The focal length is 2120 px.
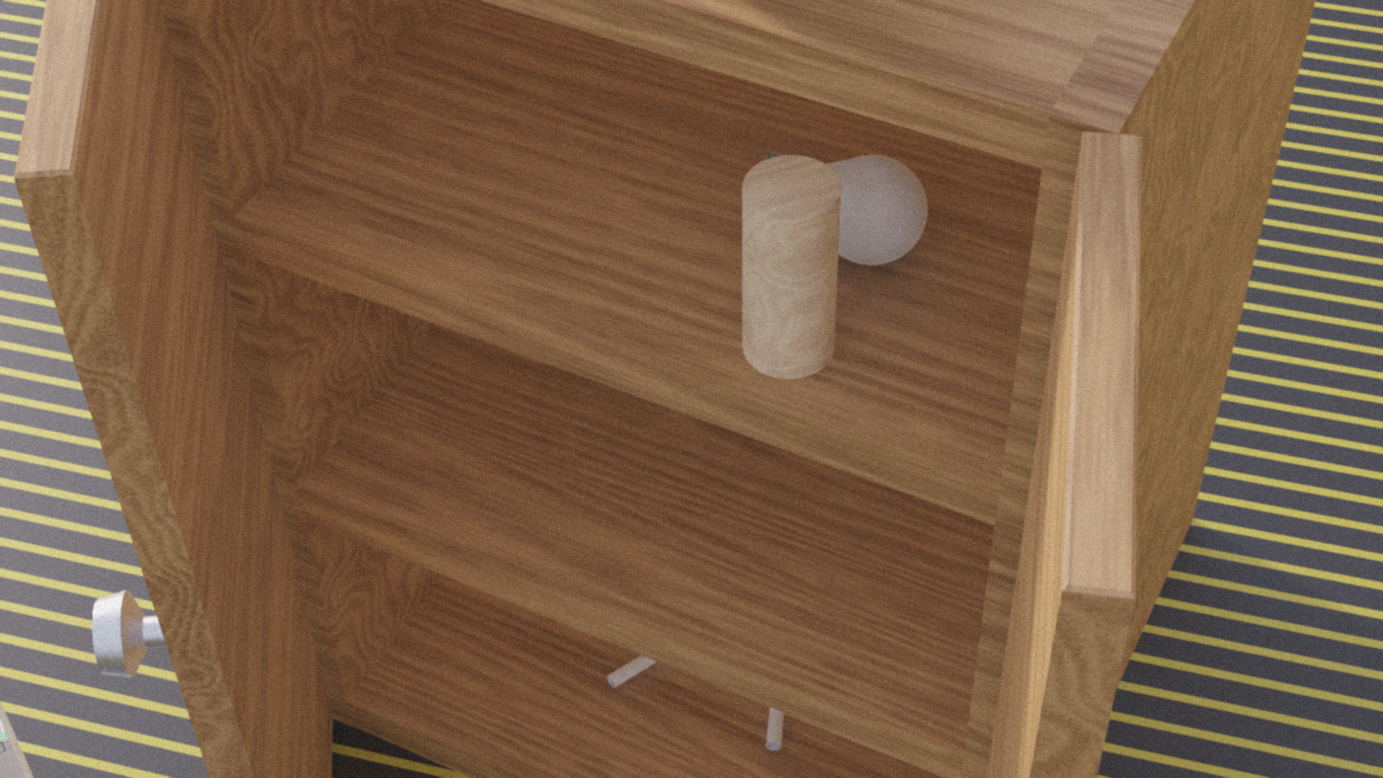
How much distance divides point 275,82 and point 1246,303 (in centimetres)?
56.6

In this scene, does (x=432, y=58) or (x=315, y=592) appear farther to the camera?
(x=315, y=592)

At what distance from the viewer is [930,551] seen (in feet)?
2.514

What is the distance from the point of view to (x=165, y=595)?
2.020 feet

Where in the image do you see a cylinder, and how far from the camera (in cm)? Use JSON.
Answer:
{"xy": [789, 265], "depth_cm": 60.4}

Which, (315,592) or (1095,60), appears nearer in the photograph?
(1095,60)

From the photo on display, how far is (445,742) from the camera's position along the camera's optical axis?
875 mm

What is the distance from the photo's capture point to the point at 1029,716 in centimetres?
47.9

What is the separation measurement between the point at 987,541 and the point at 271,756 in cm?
26.4

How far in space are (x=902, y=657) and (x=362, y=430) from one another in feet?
0.745

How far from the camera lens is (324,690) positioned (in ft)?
2.895

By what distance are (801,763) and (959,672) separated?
0.508 ft

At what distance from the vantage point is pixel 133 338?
555 millimetres

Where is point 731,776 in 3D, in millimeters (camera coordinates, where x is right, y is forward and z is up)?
(16, 862, -157)

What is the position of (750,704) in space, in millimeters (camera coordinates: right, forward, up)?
(25, 886, -132)

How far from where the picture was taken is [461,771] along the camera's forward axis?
0.884 meters

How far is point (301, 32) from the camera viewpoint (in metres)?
0.695
